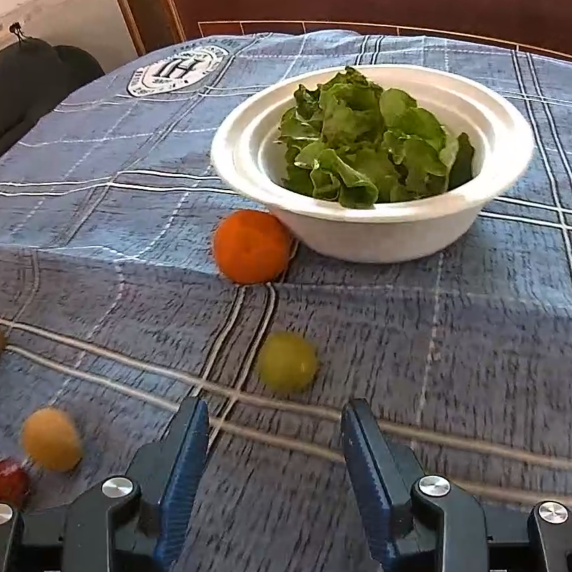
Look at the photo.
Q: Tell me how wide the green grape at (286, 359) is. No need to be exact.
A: Roughly 2 centimeters.
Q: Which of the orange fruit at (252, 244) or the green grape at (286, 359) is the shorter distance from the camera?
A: The green grape.
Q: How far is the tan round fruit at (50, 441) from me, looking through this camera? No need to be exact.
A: Roughly 14 centimeters.
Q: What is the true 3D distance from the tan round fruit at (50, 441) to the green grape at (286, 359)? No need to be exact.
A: Roughly 10 centimeters.
